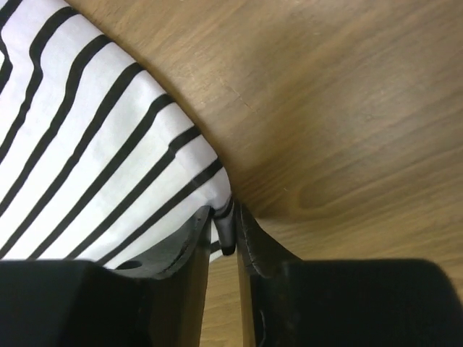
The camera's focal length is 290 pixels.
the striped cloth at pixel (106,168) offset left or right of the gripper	6.4 centimeters left
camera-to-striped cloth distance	15.7 centimeters
